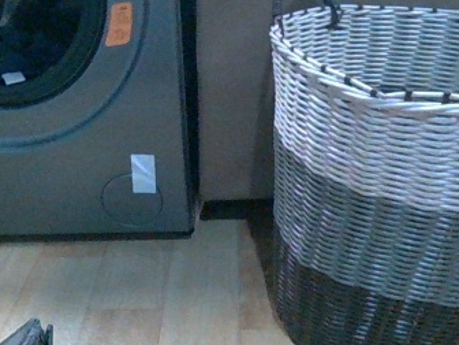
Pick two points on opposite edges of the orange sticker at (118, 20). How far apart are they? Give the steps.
Actual size: about 6.1 cm
Opposite edges: (118, 3), (118, 45)
Apparent size = 45 - 3 = 42 px
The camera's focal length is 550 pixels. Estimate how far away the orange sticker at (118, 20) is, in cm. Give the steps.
Distance = focal length * actual size / apparent size = 550 * 6.1 / 42 = 79.9 cm
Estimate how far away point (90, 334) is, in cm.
85.0
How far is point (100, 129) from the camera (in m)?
0.899
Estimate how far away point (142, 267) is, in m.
0.987
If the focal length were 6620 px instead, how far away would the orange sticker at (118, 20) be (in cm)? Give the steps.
Distance = focal length * actual size / apparent size = 6620 * 6.1 / 42 = 961.5 cm
